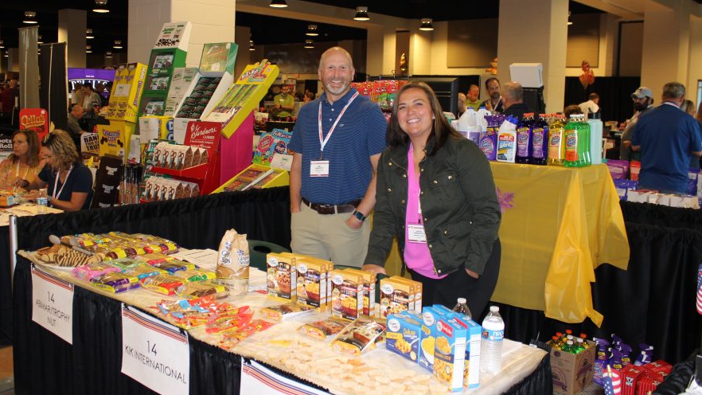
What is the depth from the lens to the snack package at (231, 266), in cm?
247.1
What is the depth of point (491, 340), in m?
1.802
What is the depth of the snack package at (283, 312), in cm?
221.3
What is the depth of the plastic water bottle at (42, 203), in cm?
437.5
